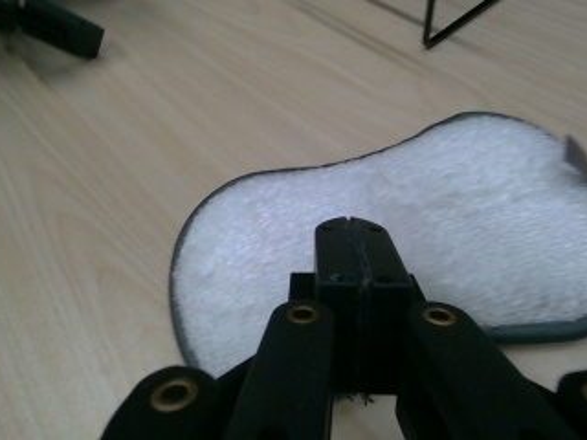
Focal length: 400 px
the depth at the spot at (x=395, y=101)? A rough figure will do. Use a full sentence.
Seen from the camera, the spot at (x=395, y=101) lies at a depth of 8 inches.
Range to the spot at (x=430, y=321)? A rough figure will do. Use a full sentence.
The range from the camera to the spot at (x=430, y=321) is 3 inches.
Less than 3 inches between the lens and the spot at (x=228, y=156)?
No.
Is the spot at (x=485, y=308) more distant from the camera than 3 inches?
Yes.
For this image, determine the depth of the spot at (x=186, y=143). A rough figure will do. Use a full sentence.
From where the picture was taken, the spot at (x=186, y=143) is about 8 inches away.
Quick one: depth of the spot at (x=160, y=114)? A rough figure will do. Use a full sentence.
The distance from the camera to the spot at (x=160, y=114) is 9 inches.
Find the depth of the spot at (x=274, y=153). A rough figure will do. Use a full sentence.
In camera coordinates, the spot at (x=274, y=153) has a depth of 8 inches.
